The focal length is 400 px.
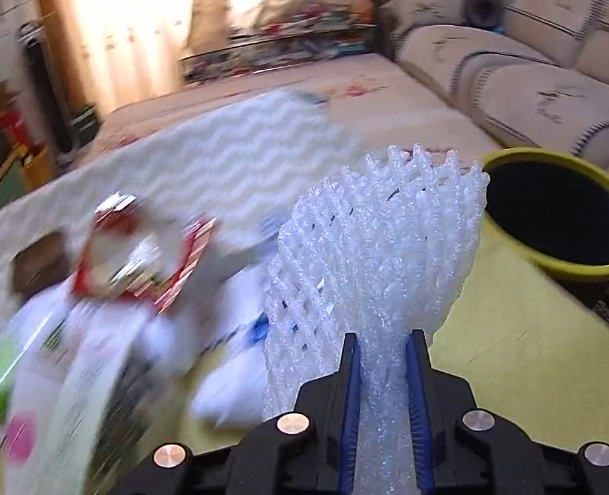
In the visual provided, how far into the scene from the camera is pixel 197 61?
94.83 inches

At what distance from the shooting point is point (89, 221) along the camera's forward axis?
389 millimetres

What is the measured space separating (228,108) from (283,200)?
7.63 inches

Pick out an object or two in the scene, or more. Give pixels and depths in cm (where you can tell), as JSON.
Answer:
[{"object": "yellow patterned cloth", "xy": [543, 361], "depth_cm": 21.3}, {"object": "bin", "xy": [567, 270], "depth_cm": 31.4}, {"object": "foam net", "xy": [374, 277]}]

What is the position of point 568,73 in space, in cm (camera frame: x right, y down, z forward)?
(100.8, -70.7, 120.2)

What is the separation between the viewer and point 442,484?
0.059 metres

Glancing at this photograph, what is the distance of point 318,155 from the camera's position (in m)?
0.415

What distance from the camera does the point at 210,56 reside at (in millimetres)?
2400

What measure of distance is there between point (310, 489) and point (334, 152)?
1.257 feet

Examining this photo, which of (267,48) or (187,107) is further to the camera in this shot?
(267,48)

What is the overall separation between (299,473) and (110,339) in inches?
5.99

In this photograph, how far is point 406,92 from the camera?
71.47 inches

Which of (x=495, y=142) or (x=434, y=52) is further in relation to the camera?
(x=434, y=52)

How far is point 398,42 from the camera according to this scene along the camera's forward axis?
1992 millimetres

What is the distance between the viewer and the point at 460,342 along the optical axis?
0.236 metres

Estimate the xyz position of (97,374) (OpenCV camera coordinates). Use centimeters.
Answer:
(-10.3, 6.0, 16.8)

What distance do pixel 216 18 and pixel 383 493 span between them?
2913 mm
